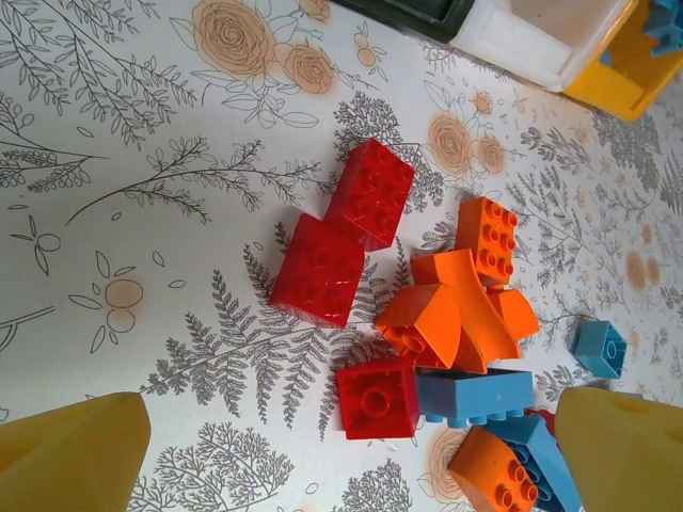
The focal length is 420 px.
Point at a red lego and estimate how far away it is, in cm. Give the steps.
Pixel: (374, 189)
Endpoints: (355, 238), (390, 152)
Size in pixels = √((390 − 355)² + (238 − 152)²) = 93 px
Real size ≈ 4.9 cm
Depth = focal length × real size / size in pixels = 420 × 4.9 / 93 = 22.1 cm
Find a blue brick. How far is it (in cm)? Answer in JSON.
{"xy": [459, 397], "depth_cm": 20.2}
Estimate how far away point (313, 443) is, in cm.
19.1
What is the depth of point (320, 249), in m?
0.183
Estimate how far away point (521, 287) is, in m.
0.294
